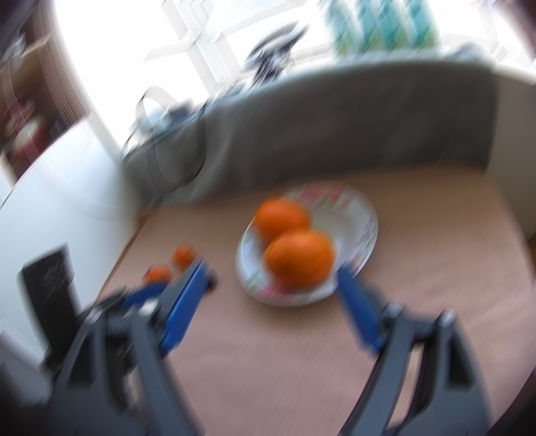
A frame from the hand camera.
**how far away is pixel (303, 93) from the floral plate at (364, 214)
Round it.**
17 centimeters

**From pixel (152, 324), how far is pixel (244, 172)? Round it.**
31 centimeters

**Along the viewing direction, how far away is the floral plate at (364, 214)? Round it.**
23 centimeters

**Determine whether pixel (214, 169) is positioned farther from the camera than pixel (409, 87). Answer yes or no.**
yes

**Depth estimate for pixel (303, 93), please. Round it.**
24 centimeters

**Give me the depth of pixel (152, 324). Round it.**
6 centimeters

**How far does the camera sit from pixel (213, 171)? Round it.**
37 centimeters

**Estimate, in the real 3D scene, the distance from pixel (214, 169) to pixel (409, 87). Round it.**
34 centimeters

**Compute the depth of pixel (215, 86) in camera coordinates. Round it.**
94 centimeters

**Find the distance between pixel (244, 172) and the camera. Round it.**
35 centimeters

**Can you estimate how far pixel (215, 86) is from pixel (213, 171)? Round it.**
85 centimeters

